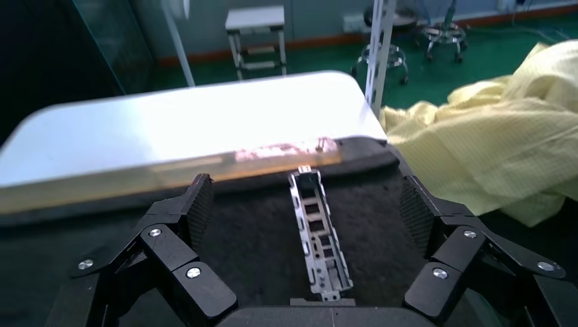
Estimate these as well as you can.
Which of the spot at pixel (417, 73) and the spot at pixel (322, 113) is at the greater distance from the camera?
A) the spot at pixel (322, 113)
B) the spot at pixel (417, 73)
B
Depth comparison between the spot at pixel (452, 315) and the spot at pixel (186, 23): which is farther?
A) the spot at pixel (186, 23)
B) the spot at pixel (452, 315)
A
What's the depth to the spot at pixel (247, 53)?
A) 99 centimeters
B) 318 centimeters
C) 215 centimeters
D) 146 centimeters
C
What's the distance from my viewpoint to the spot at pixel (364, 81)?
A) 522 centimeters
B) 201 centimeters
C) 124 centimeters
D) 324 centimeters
B
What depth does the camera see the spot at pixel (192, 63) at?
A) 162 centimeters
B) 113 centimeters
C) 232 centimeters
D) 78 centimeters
C
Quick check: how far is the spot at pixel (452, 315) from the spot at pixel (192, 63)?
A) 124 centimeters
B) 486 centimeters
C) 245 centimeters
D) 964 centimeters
C
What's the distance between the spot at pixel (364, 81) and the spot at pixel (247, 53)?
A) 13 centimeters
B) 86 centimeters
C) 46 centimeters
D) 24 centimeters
B
